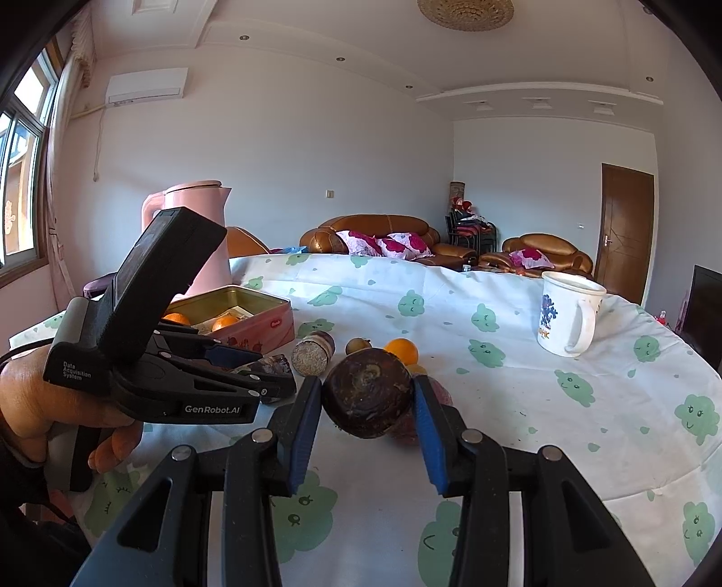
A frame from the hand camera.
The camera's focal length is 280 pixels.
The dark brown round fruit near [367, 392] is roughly 3.7cm across.
